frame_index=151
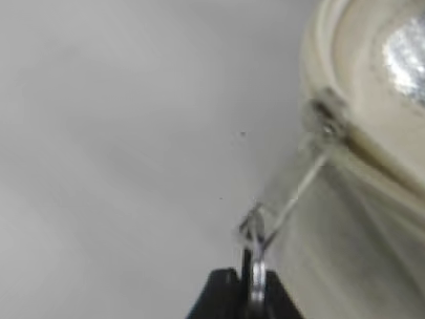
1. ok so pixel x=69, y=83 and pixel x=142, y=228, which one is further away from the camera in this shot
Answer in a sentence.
It would be pixel x=69, y=83.
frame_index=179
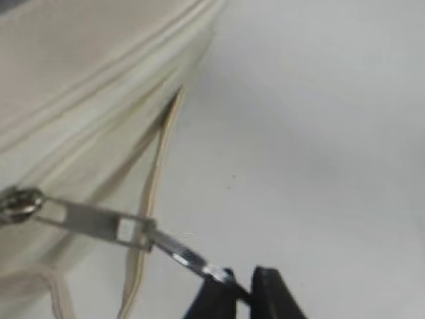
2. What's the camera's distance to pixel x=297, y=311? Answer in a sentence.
The depth is 0.096 m.
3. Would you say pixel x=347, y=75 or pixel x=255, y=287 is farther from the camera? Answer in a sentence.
It would be pixel x=347, y=75.
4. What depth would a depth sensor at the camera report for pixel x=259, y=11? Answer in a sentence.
It's roughly 0.271 m from the lens.
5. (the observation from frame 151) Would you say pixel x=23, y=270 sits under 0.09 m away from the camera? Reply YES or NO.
NO
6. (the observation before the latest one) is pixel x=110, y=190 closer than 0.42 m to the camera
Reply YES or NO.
YES
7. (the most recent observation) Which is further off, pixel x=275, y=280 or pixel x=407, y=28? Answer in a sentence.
My answer is pixel x=407, y=28.
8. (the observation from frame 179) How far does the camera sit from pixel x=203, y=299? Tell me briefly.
Around 0.101 m.
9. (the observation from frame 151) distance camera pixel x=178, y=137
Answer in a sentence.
It's 0.242 m away.
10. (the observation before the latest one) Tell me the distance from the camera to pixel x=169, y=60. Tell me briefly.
About 0.263 m.
